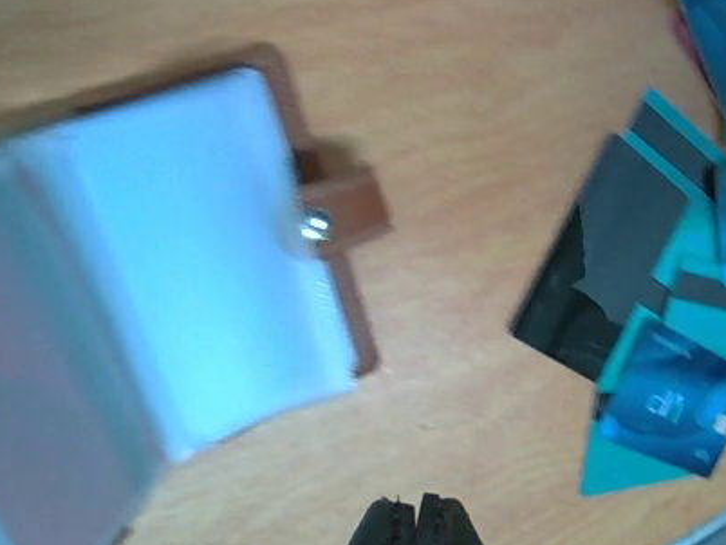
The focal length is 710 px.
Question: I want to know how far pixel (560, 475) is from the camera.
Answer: 284 millimeters

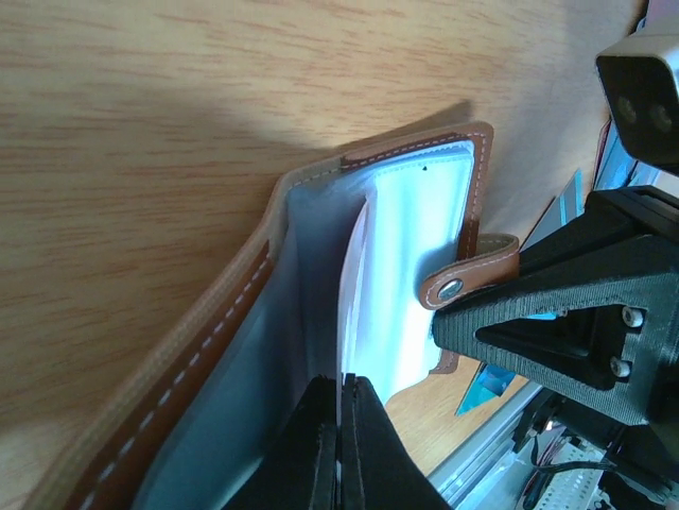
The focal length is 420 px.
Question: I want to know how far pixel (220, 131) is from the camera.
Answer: 79 millimeters

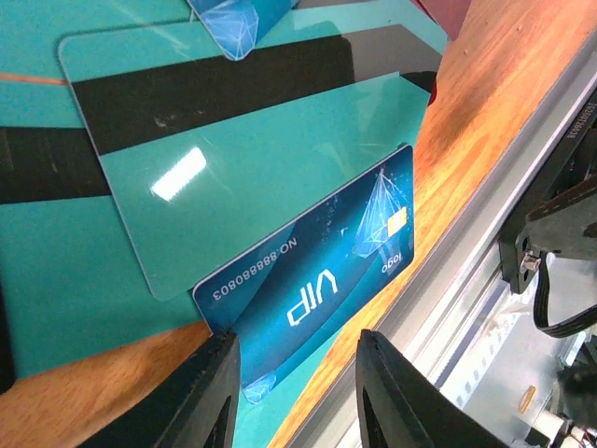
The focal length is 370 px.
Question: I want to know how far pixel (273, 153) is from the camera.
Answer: 89 millimeters

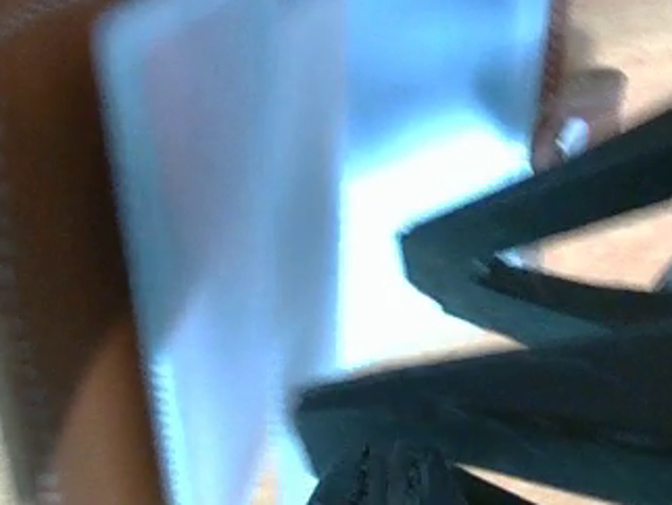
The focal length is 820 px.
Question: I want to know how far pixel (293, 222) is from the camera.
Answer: 154 millimeters

